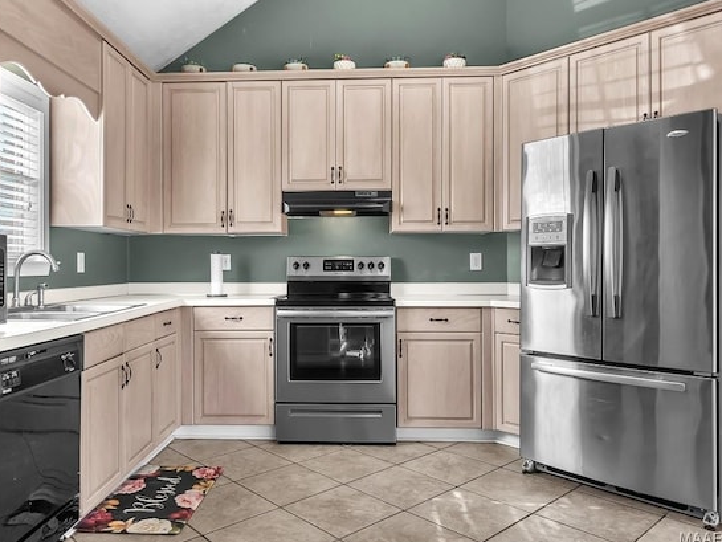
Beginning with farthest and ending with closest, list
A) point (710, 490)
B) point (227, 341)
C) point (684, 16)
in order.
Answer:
point (227, 341)
point (684, 16)
point (710, 490)

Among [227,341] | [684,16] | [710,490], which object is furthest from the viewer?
[227,341]

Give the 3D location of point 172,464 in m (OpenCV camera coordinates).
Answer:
(-1.08, 1.11, 3.18)

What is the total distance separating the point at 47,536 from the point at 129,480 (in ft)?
2.72

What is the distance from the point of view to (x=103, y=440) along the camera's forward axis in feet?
8.33

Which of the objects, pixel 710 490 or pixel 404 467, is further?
pixel 404 467

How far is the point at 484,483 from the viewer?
2965 mm

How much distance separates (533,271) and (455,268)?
1141 millimetres

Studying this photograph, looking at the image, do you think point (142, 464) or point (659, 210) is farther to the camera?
point (142, 464)

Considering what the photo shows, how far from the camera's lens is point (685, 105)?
9.58 ft

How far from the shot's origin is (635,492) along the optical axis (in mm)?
2717

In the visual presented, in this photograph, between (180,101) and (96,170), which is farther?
(180,101)

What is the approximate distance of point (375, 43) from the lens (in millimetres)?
4245

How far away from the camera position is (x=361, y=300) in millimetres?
3664

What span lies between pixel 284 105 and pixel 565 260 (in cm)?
212

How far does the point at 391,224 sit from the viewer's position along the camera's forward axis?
387cm

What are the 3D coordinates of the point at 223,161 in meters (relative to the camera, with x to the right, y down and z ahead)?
(-0.96, -0.76, 3.86)

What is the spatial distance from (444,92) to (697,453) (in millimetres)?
2558

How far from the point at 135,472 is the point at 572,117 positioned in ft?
10.5

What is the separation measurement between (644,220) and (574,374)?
2.70 ft

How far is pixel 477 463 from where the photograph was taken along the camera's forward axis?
327cm

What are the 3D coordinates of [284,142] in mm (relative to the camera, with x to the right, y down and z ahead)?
(-530, -884, 3848)

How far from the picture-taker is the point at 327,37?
4244 millimetres
